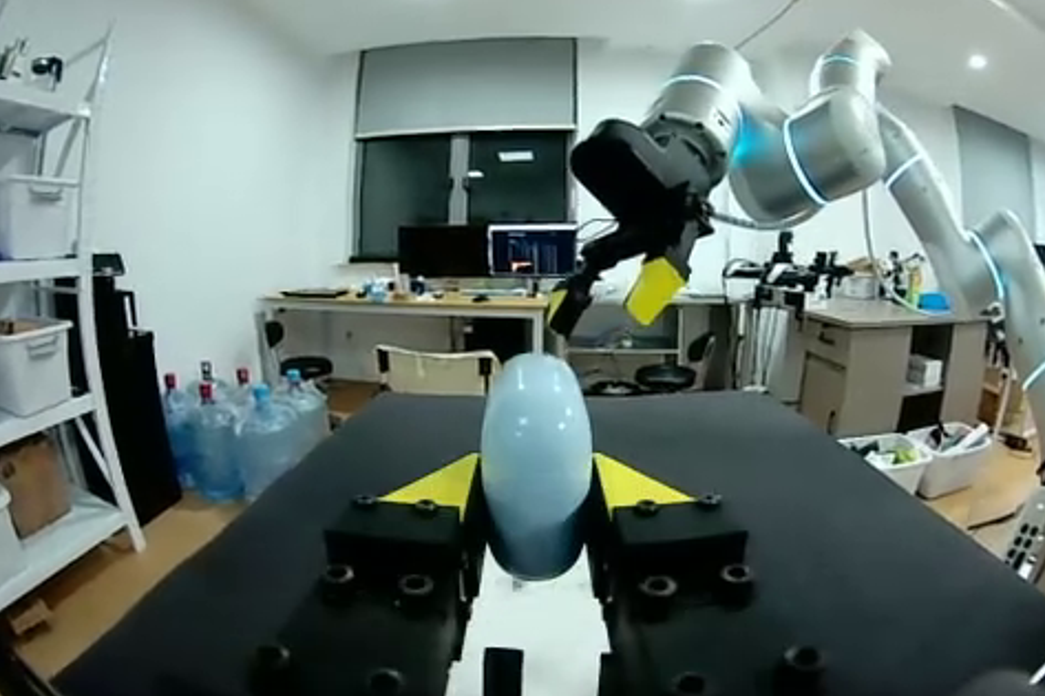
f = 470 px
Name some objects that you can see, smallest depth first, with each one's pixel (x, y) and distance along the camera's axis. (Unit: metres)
- white storage bin: [906, 476], 1.176 m
- blue plastic water bottle: [215, 471], 1.365 m
- blue plastic water bottle: [270, 434], 1.397 m
- wooden chair: [398, 370], 1.539 m
- wooden desk: [533, 310], 2.297 m
- computer monitor: [423, 250], 2.763 m
- computer monitor: [529, 250], 2.813 m

